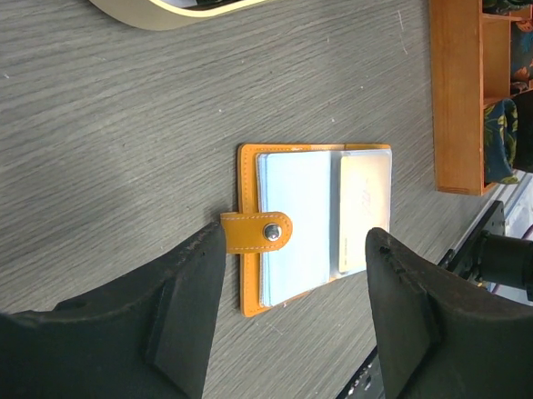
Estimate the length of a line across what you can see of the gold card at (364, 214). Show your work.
Real span ≈ 9.0 cm
Endpoints: (364, 267), (365, 150)
Apparent span = sqrt((365 - 364)^2 + (267 - 150)^2) = 117 px
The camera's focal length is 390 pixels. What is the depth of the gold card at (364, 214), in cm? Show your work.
Distance = focal length * real span / apparent span = 390 * 9.0 / 117 = 30.0 cm
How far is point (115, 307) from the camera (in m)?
0.070
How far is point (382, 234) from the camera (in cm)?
12.7
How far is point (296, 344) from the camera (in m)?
0.279
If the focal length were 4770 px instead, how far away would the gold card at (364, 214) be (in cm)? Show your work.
Distance = focal length * real span / apparent span = 4770 * 9.0 / 117 = 366.9 cm
